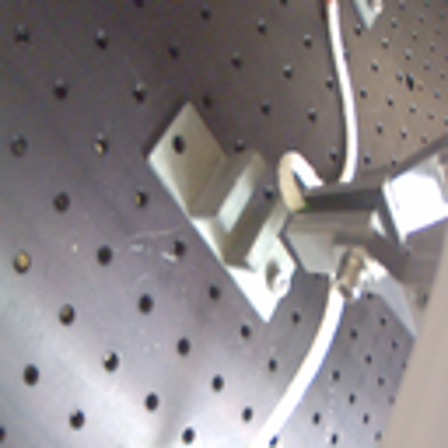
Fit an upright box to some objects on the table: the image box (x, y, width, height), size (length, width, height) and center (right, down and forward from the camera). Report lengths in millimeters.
silver metal bracket: [147, 105, 151, 217]; [86, 30, 29]; [8, -2, 166] mm

